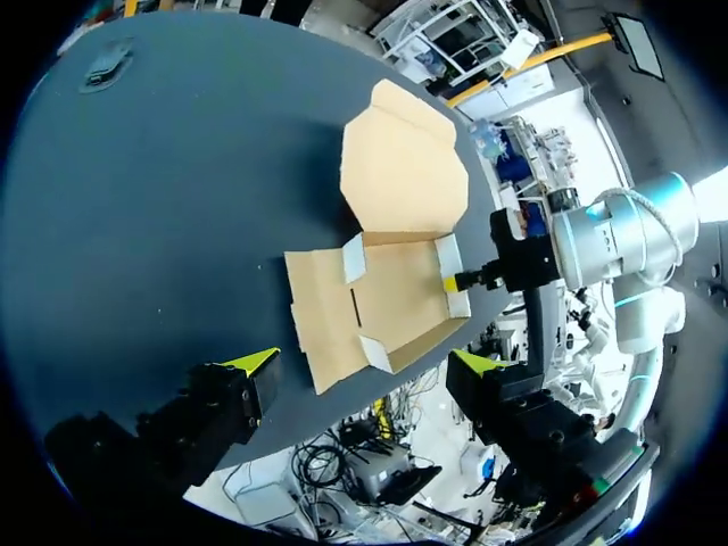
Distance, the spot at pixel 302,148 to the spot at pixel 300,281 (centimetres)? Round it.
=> 16 cm
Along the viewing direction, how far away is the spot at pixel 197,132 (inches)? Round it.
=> 7 in
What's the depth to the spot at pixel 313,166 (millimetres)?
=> 266 mm
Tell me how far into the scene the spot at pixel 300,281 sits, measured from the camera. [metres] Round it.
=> 0.22 m
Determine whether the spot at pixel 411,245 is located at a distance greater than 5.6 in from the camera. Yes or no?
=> Yes
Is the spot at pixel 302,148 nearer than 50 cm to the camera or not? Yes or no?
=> Yes
